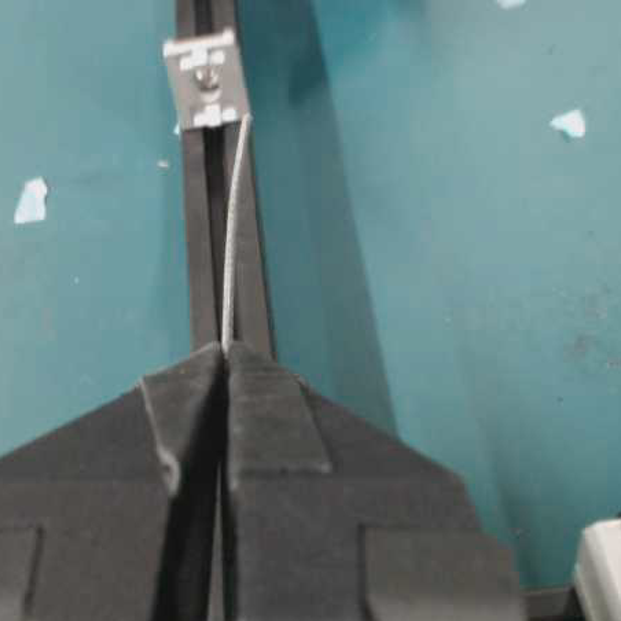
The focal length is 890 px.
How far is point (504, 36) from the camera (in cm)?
31.5
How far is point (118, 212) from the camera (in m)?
0.29
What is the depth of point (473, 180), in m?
0.28
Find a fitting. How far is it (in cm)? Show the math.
Location: (208, 81)
Opposite edges: (171, 88), (242, 73)
Apparent size = sqrt((242 - 171)^2 + (88 - 73)^2) = 73 px
True size: about 2.0 cm
Distance = focal length * true size / apparent size = 890 * 2.0 / 73 = 24.4 cm
